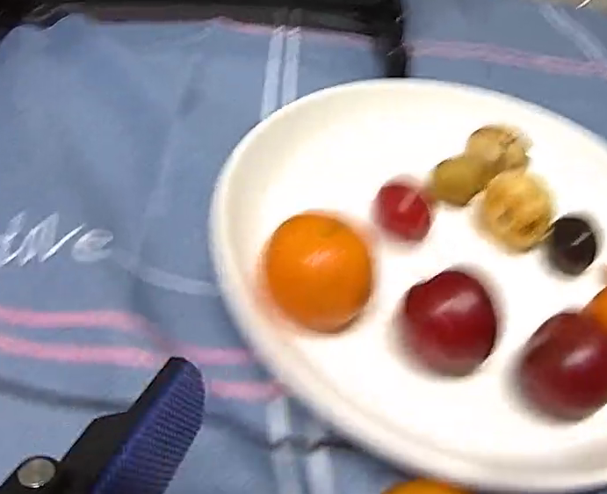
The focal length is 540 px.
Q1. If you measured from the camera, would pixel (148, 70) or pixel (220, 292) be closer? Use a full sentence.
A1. In the comparison between pixel (148, 70) and pixel (220, 292), the closer to the camera is pixel (220, 292).

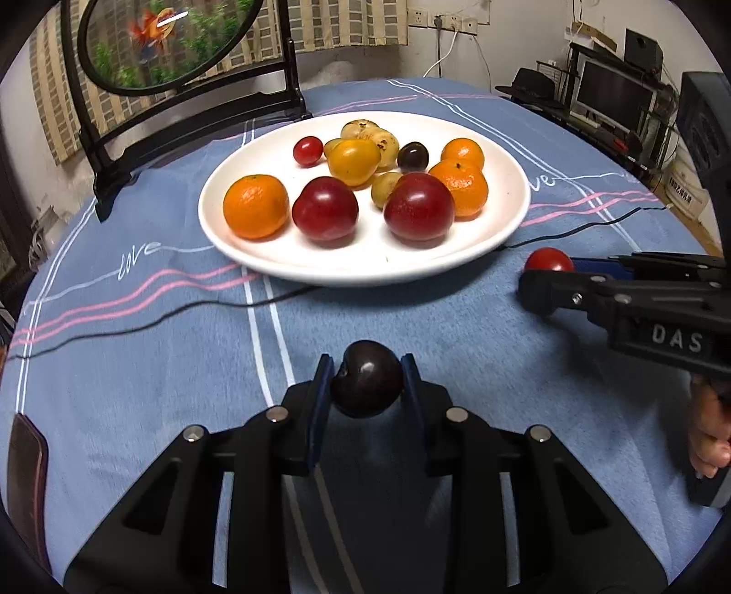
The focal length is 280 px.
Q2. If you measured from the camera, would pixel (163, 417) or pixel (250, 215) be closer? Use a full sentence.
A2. In the comparison between pixel (163, 417) and pixel (250, 215), the closer to the camera is pixel (163, 417).

